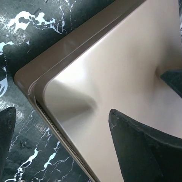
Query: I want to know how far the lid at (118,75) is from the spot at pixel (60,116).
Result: 75 millimeters.
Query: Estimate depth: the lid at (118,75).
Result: 177 millimeters.
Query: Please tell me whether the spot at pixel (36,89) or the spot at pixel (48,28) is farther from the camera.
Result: The spot at pixel (48,28).
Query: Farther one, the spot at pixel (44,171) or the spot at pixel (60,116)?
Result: The spot at pixel (44,171).
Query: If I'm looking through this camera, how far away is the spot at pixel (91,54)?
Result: 146 millimeters.
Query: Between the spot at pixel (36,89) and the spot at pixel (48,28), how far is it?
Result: 87 millimeters.
